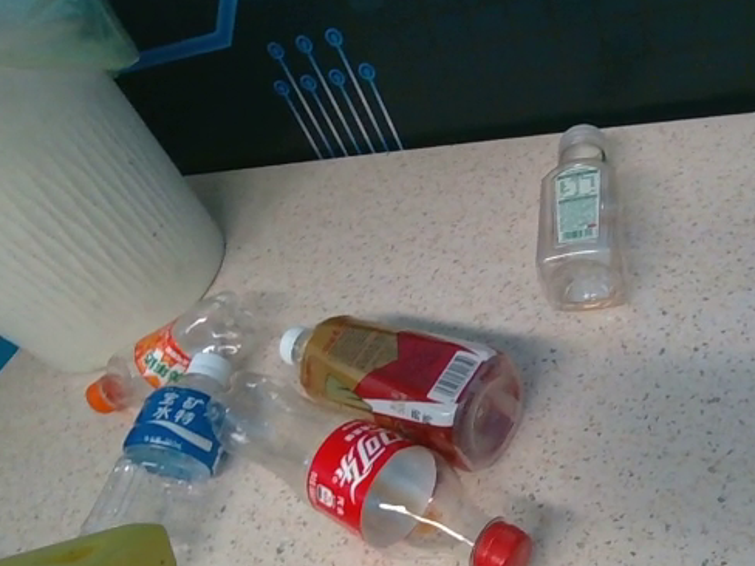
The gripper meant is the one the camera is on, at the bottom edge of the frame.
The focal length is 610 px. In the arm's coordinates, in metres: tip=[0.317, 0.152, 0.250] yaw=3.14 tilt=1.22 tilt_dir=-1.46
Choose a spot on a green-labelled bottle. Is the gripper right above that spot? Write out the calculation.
Green-labelled bottle: at (579, 229)
Spot straight below the gripper: below the picture
Error right in the picture ≈ 0.021 m
Error up in the picture ≈ 0.278 m
Picture right, in the arm's axes = (cos(yaw), sin(yaw)) = (cos(3.14), sin(3.14)) = (-1.000, 0.002)
Picture up, in the arm's axes = (-sin(yaw), cos(yaw)) = (-0.002, -1.000)
Move = error right × picture right + error up × picture up = 0.021 × (-1.000, 0.002) + 0.278 × (-0.002, -1.000) = (-0.022, -0.278) m
New position = tip + move = (0.317, 0.152) + (-0.022, -0.278) = (0.295, -0.126) m
Length of the move = √((-0.022)² + (-0.278)²) = 0.279 m
Lined up (within 0.02 m)? 0.279 ≥ 0.02, so no
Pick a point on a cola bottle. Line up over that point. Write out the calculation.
Cola bottle: at (382, 486)
Spot straight below the gripper: below the picture
Error right in the picture ≈ -0.108 m
Error up in the picture ≈ 0.121 m
Picture right, in the arm's axes = (cos(yaw), sin(yaw)) = (cos(3.14), sin(3.14)) = (-1.000, 0.002)
Picture up, in the arm's axes = (-sin(yaw), cos(yaw)) = (-0.002, -1.000)
Move = error right × picture right + error up × picture up = -0.108 × (-1.000, 0.002) + 0.121 × (-0.002, -1.000) = (0.108, -0.121) m
New position = tip + move = (0.317, 0.152) + (0.108, -0.121) = (0.425, 0.031) m
Length of the move = √(0.108² + (-0.121)²) = 0.162 m
Already lined up (within 0.02 m)? 0.162 ≥ 0.02, so no
